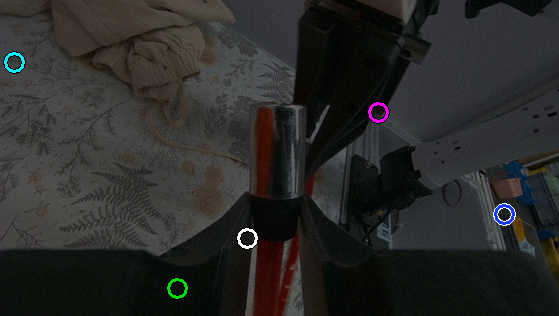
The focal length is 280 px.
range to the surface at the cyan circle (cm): 35.6
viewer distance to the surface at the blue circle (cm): 258.0
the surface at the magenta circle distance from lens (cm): 24.1
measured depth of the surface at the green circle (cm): 4.5
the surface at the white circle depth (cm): 11.1
